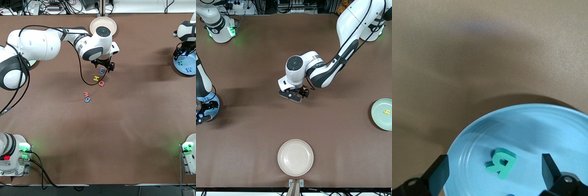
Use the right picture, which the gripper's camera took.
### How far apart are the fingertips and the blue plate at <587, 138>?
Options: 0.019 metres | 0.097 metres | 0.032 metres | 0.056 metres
0.097 metres

